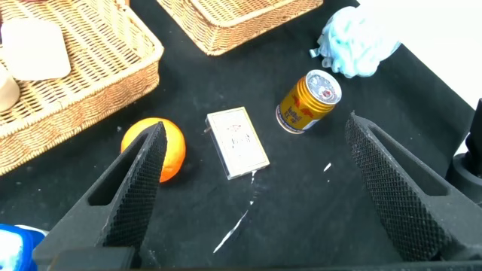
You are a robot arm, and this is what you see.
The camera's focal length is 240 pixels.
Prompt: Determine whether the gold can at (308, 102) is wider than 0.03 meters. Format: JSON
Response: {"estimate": true}

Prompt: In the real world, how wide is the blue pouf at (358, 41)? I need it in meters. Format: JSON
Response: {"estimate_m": 0.131}

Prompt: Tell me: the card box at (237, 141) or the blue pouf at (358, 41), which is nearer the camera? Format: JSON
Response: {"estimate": "card box"}

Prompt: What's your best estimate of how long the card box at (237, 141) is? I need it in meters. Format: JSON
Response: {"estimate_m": 0.099}

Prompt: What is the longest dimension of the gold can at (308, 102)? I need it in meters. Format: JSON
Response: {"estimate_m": 0.107}

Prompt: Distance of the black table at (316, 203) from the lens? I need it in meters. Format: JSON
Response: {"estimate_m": 0.362}

